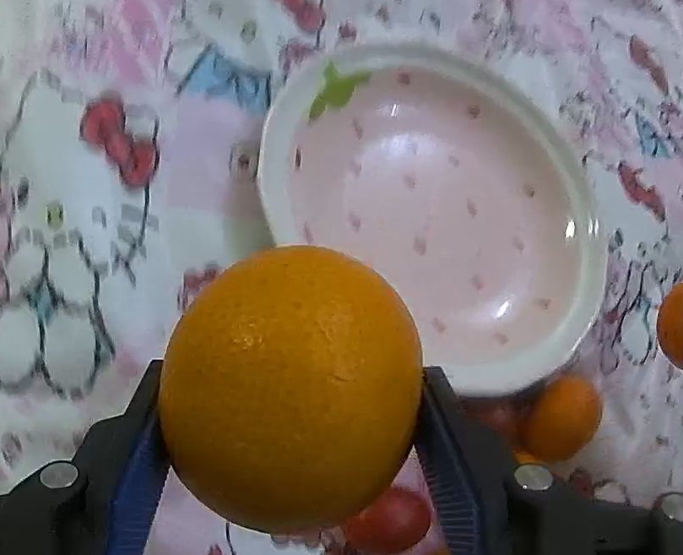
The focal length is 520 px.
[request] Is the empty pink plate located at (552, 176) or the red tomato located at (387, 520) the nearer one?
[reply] red tomato
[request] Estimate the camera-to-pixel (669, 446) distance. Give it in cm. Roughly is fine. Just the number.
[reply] 25
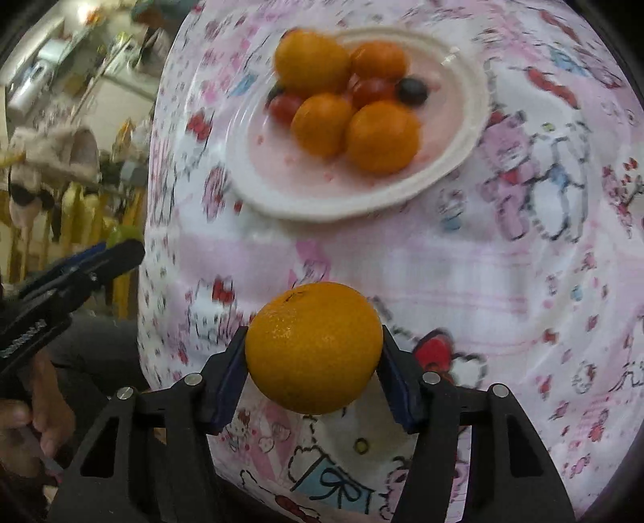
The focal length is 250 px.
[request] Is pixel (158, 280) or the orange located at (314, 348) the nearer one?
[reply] orange located at (314, 348)
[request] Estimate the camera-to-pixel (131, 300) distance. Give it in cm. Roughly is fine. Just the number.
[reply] 118
